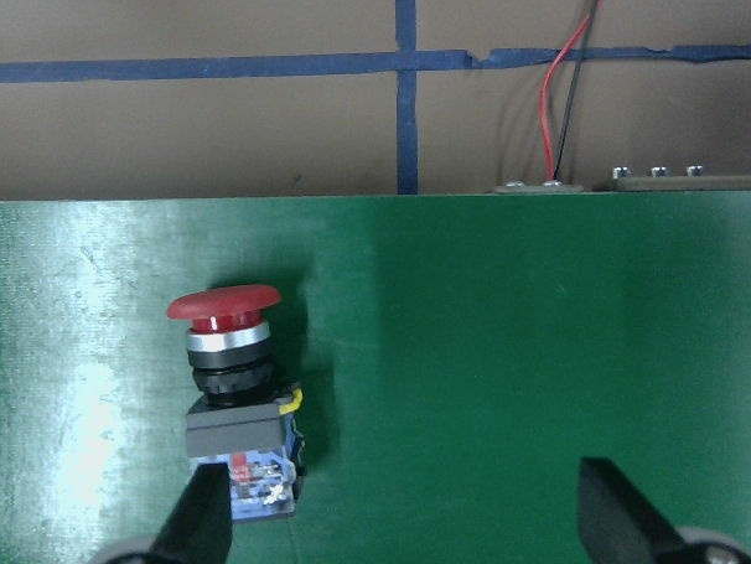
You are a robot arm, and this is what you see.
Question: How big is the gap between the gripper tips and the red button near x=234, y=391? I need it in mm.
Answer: 72 millimetres, roughly.

